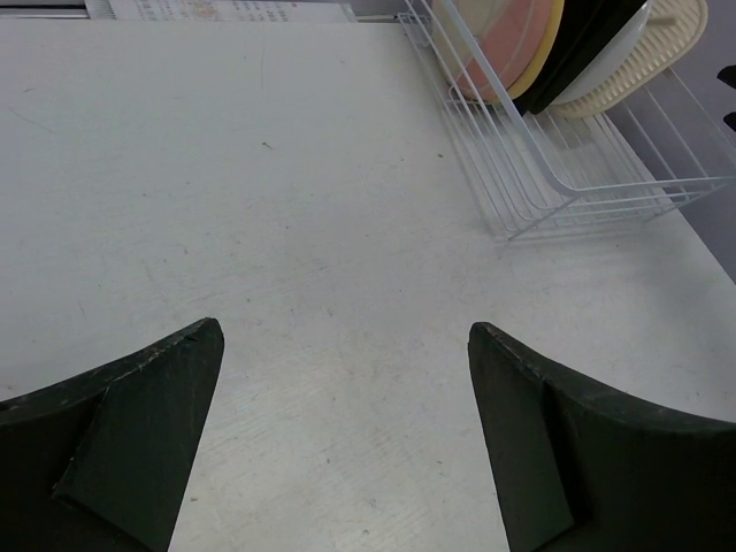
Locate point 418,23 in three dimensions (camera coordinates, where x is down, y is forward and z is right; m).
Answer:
(-0.359, 0.627, 0.082)

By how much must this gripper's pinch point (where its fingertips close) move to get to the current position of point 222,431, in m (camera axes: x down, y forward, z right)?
(0.090, 0.166, -0.091)

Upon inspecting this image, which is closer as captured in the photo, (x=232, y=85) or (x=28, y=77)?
(x=28, y=77)

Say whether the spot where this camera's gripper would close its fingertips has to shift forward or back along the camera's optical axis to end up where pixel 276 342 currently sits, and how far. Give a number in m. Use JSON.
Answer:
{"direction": "forward", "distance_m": 0.209}

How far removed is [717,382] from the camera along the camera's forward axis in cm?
54.3

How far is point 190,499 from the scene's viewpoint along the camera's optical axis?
0.29 meters

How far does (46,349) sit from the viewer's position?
29.6 cm

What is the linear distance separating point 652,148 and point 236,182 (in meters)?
0.68

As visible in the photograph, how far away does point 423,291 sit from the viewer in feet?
1.43

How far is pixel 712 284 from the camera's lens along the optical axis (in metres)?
0.63

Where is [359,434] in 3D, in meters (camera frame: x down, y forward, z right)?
(0.120, 0.352, 0.000)

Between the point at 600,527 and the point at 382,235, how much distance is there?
0.38m

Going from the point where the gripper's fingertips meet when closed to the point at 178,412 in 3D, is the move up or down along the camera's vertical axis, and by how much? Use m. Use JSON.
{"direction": "down", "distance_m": 0.018}

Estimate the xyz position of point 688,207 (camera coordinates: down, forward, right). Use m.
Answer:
(-0.115, 0.707, 0.521)

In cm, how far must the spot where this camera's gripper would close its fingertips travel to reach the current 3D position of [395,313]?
26.5

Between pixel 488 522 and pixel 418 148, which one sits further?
pixel 418 148

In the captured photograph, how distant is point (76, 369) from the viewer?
11.73 inches

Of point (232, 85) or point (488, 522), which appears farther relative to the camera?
point (232, 85)

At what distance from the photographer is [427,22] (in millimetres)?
610

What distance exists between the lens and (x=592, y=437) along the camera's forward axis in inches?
2.75

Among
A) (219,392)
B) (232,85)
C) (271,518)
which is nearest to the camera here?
(271,518)

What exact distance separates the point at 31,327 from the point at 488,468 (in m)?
0.36

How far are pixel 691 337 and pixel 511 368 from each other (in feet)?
1.96

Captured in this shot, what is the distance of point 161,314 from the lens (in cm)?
33.4

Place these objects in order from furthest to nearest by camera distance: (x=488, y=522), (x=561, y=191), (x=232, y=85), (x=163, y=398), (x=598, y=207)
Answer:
(x=598, y=207) > (x=232, y=85) > (x=561, y=191) > (x=488, y=522) > (x=163, y=398)

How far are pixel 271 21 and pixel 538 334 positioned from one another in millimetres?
473

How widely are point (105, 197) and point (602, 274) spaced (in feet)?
1.76
